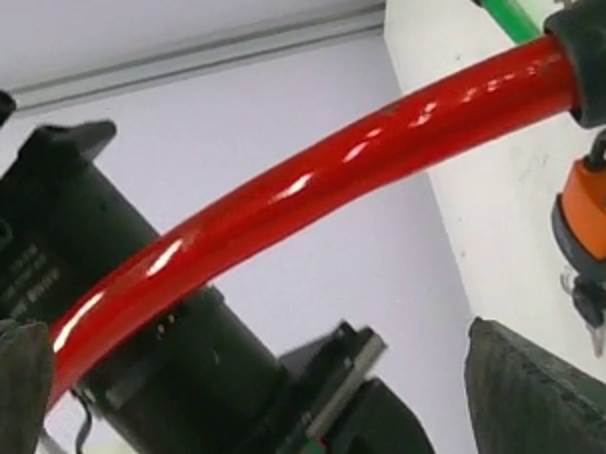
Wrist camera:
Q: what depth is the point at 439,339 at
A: 0.746 meters or so.
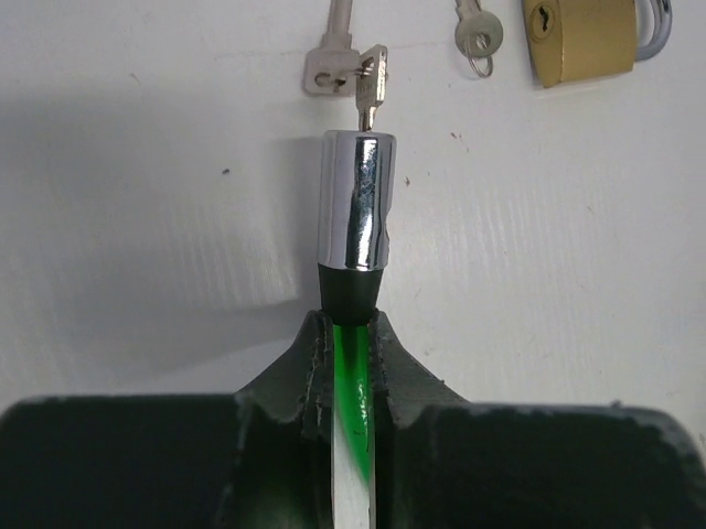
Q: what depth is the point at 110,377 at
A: 0.135 meters or so.
